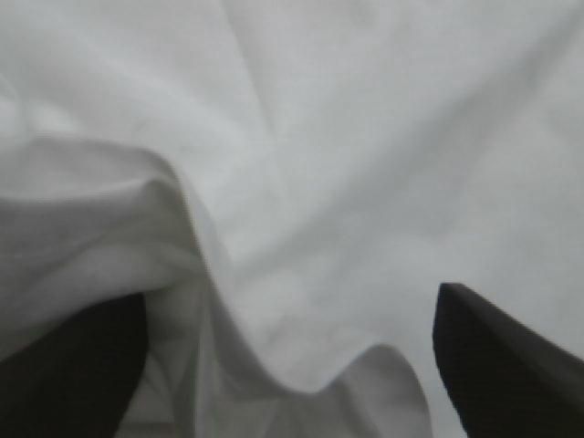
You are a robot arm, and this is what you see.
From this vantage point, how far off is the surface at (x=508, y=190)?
15.5 cm.
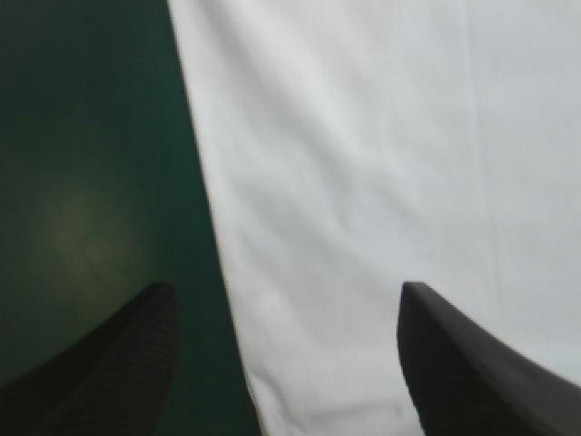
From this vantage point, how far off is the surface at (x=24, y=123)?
20.8 cm.
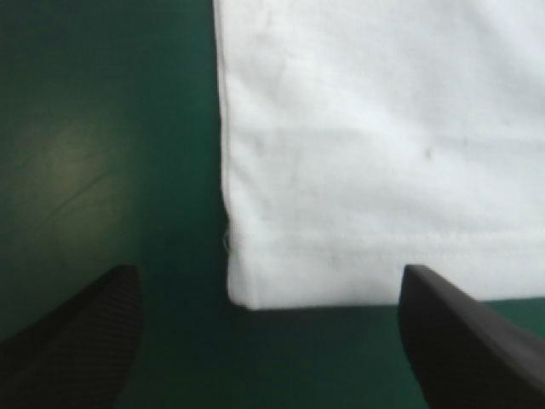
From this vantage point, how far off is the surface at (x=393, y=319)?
15.0 cm.
